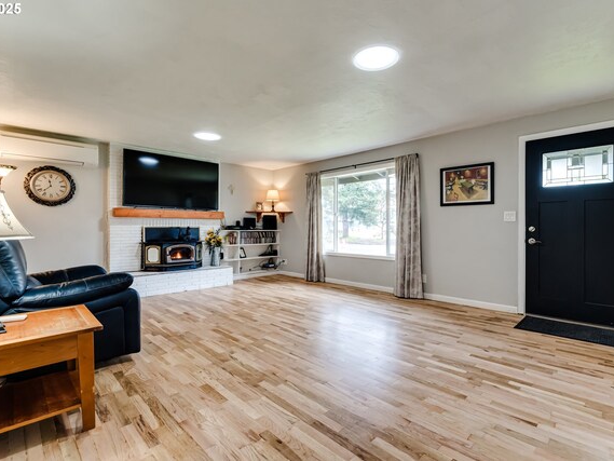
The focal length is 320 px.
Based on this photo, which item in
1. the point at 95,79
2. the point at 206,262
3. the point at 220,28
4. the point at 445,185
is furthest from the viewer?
the point at 206,262

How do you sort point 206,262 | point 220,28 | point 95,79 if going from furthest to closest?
point 206,262 → point 95,79 → point 220,28

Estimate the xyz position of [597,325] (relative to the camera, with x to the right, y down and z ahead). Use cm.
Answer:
(312, 102, 330)

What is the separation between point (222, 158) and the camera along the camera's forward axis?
20.4ft

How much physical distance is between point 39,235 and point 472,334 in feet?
18.8

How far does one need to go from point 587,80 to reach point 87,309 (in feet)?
15.0

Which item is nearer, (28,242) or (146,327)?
(146,327)

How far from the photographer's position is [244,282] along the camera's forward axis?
6.25 meters

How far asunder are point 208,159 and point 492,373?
18.6 feet

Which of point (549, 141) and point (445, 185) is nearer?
point (549, 141)

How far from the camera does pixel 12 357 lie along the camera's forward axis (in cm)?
155

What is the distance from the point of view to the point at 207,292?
5.36 metres

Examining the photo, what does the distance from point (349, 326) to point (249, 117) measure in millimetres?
2706

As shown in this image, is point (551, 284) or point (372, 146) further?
point (372, 146)

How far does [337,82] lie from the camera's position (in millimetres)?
2900

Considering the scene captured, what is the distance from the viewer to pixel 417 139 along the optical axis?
188 inches

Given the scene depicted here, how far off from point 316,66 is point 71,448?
2.90 metres

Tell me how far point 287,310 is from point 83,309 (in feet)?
7.73

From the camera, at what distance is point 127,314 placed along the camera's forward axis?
8.58ft

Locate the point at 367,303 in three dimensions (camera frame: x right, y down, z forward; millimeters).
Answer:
(850, 1026, 4412)

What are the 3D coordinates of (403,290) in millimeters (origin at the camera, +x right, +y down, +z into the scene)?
(1467, 920, 4782)

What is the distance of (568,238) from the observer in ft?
11.4

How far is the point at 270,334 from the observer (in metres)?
3.23
